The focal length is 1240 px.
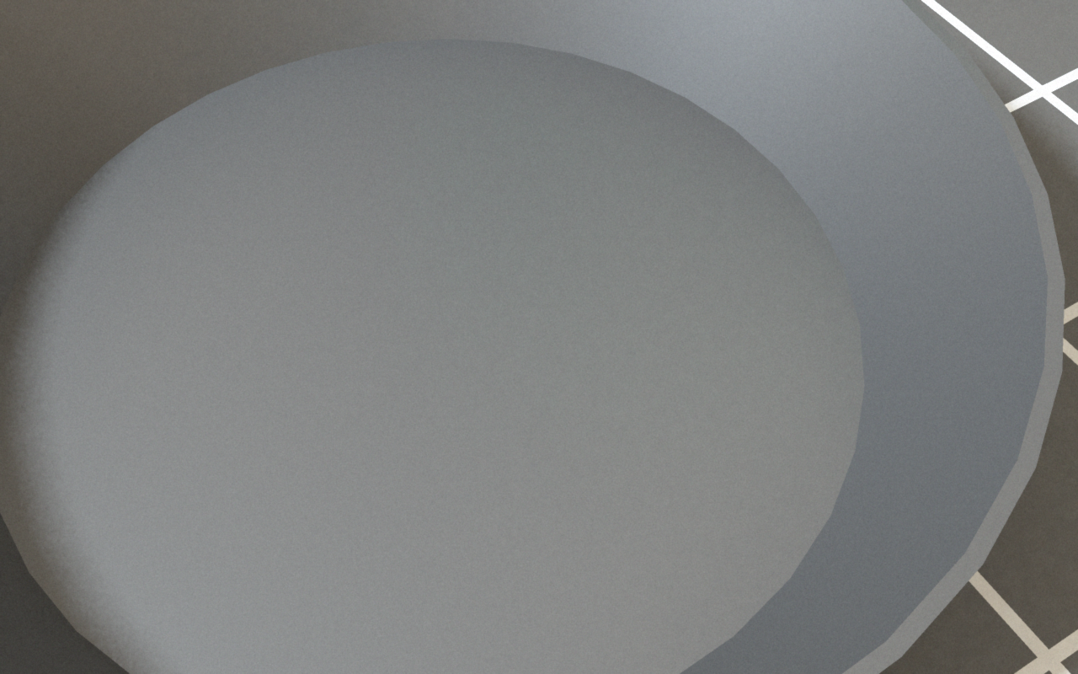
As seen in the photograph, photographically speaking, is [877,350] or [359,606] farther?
[877,350]

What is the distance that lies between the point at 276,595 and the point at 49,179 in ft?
0.39

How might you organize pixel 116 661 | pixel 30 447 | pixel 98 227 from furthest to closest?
pixel 98 227 → pixel 30 447 → pixel 116 661

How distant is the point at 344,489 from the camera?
244 mm

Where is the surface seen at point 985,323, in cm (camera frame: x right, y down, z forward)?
(8.3, -0.2, 23.2)

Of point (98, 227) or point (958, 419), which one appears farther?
point (98, 227)

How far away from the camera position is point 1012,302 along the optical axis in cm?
22.8

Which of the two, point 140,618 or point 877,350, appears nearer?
point 140,618

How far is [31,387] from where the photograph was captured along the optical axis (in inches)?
10.16

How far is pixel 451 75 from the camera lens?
31.6 centimetres

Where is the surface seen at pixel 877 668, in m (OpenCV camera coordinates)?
(0.049, 0.048, 0.179)

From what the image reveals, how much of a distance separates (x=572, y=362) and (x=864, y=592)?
0.08m

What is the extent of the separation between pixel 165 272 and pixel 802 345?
5.54 inches

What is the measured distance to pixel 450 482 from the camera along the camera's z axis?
0.803 ft

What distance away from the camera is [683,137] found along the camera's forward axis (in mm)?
302

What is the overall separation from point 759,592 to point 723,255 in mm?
82

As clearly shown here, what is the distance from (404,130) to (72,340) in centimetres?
9.3

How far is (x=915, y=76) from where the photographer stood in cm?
26.6

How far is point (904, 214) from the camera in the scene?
10.41 inches

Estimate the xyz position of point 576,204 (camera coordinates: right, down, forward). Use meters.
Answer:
(0.009, -0.031, 0.289)

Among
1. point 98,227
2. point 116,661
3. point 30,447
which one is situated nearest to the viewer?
point 116,661

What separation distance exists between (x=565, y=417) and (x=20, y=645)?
0.357ft

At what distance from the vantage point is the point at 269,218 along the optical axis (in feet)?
0.94
